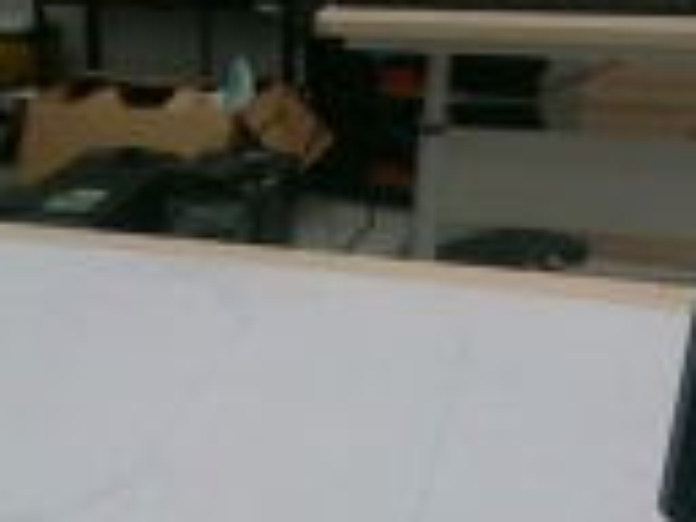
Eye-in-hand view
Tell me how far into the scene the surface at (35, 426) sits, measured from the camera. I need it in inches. 12.4 in.
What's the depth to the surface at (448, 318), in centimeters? 40.9 cm.
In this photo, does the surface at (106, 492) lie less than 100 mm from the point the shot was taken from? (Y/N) N.
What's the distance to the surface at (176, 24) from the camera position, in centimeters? 343.9 cm.
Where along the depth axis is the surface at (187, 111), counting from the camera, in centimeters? 259.9 cm.
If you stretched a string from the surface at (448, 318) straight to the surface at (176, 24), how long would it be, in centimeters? 315.2 cm.
